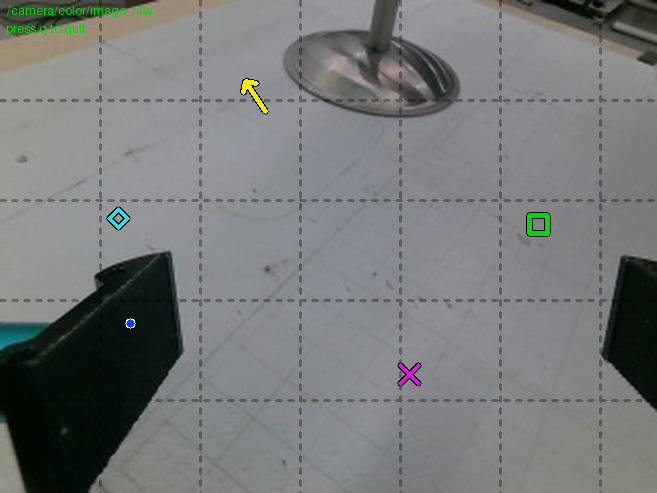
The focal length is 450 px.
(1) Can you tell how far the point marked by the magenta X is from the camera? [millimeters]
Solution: 187 millimeters
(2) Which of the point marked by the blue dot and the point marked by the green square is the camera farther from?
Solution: The point marked by the green square
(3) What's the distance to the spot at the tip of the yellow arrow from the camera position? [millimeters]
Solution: 346 millimeters
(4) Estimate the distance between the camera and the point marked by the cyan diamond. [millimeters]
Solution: 229 millimeters
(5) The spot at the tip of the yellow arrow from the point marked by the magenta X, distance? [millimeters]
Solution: 261 millimeters
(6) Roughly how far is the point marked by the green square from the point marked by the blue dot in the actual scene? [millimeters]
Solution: 253 millimeters
